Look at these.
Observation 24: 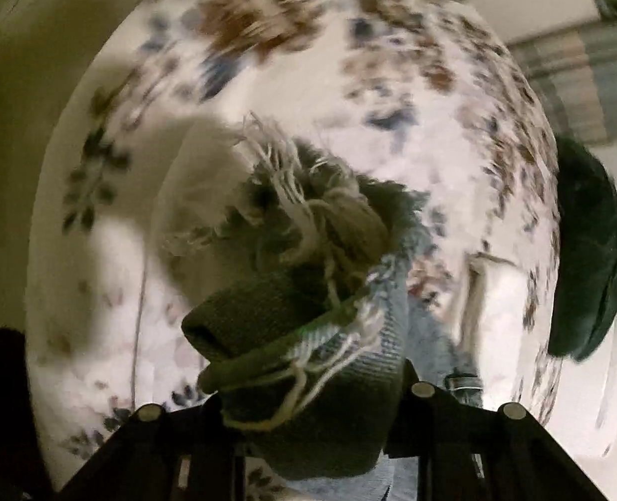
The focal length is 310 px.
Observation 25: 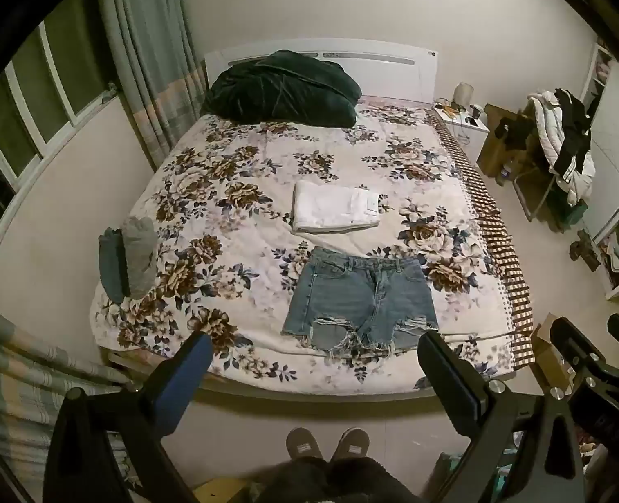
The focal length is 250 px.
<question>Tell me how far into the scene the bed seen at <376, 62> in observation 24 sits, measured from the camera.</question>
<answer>13.4in</answer>
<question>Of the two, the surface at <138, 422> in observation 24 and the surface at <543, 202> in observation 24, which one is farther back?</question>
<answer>The surface at <543, 202> in observation 24</answer>
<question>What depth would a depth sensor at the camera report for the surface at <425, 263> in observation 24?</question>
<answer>14.7in</answer>
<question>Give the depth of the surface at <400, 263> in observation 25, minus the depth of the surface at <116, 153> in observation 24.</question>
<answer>23.3in</answer>
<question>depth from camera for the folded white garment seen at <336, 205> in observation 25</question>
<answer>35.9in</answer>
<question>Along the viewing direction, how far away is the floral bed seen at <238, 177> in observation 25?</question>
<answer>42.4in</answer>
